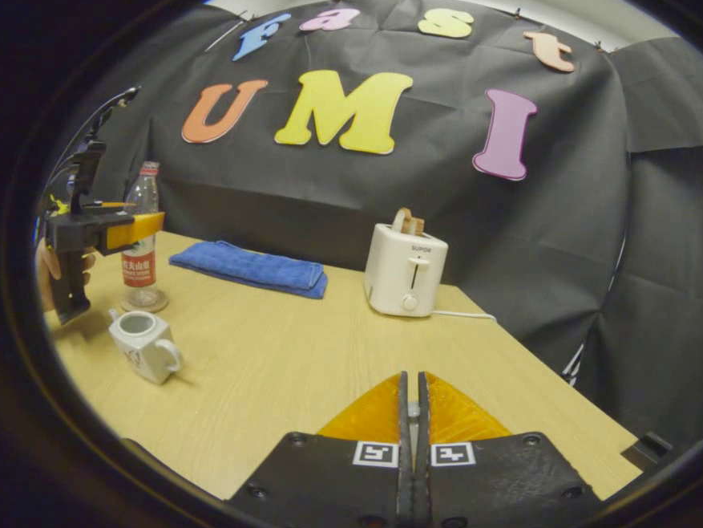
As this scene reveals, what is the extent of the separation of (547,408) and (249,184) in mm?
844

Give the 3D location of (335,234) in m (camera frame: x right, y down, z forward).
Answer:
(-0.043, -0.088, 0.691)

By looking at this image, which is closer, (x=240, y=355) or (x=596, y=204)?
(x=240, y=355)

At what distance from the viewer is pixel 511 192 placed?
548mm

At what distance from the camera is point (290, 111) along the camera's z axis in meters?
0.632

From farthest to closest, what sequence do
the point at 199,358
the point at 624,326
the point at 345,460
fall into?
the point at 624,326 → the point at 199,358 → the point at 345,460

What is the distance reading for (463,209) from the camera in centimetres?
60.2

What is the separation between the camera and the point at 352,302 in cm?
51.9

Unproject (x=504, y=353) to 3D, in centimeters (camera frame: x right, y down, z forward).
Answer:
(25.0, 17.0, 36.5)

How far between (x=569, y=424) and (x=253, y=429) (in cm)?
33.7

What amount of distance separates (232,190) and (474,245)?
2.296 ft

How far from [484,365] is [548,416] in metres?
0.138

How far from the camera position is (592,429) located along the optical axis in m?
0.146

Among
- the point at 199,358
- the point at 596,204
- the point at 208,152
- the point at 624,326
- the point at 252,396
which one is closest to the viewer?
the point at 252,396

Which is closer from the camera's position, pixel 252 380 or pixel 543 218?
pixel 252 380

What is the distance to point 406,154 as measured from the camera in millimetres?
594

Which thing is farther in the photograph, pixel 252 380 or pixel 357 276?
pixel 357 276

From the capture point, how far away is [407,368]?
30.9 centimetres

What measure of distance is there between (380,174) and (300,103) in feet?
1.155

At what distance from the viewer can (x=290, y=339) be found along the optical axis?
345 millimetres

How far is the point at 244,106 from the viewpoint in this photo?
64.9 centimetres

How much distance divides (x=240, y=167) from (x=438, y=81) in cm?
60.6

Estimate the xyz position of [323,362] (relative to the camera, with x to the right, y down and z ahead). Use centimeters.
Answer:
(-3.9, 13.4, 30.5)
